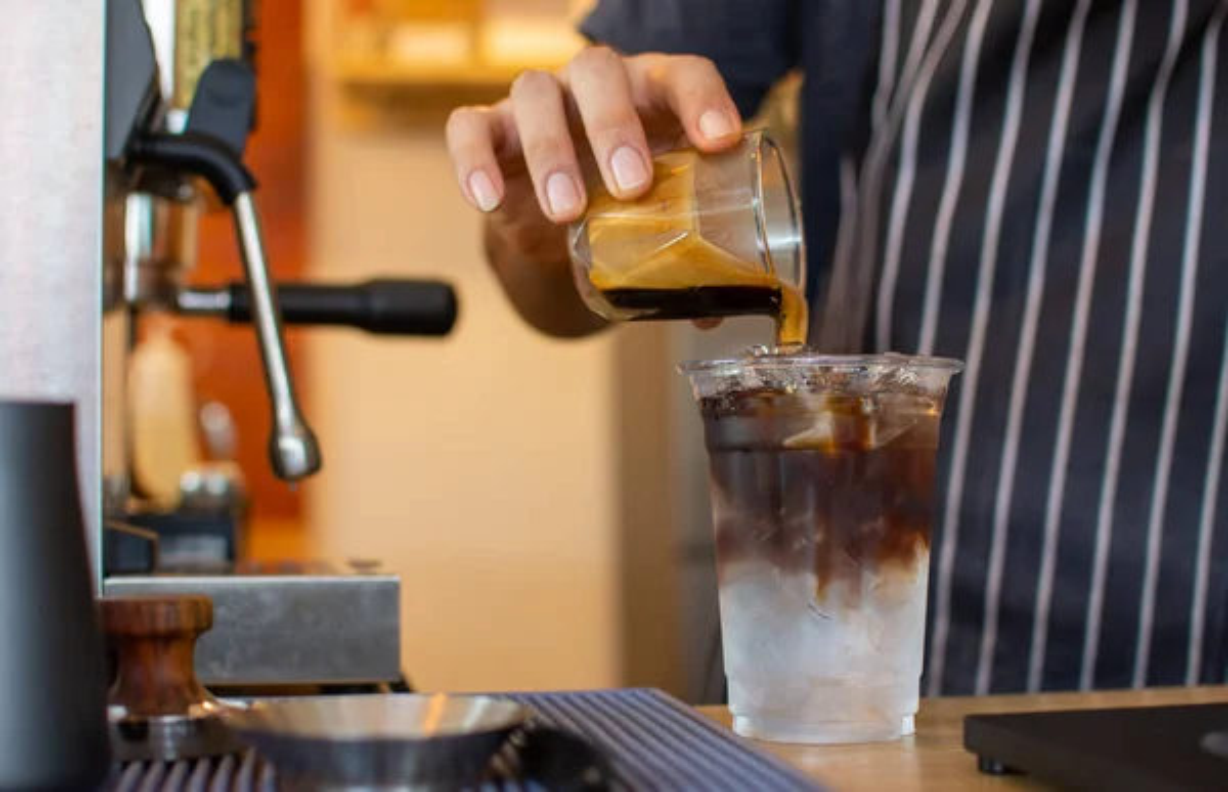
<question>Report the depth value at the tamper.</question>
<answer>84.0 centimetres</answer>
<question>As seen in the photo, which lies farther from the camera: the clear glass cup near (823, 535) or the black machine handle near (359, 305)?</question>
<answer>the black machine handle</answer>
